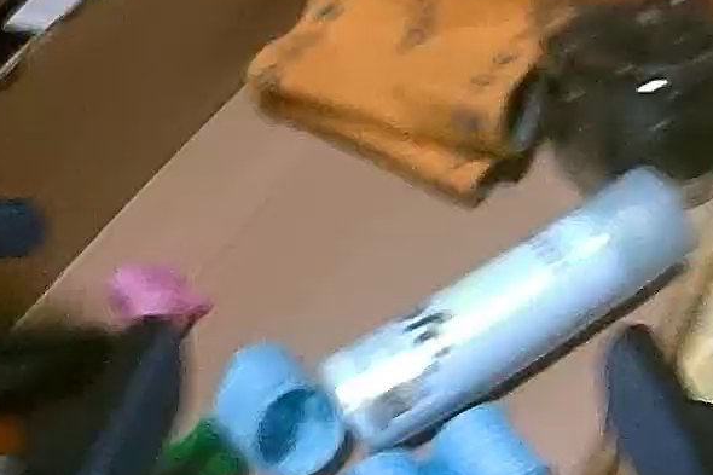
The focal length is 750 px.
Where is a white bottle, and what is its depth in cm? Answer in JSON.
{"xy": [435, 361], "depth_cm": 20.5}
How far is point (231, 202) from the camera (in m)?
0.31
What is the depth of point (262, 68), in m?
0.31
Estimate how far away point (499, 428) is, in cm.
19.7
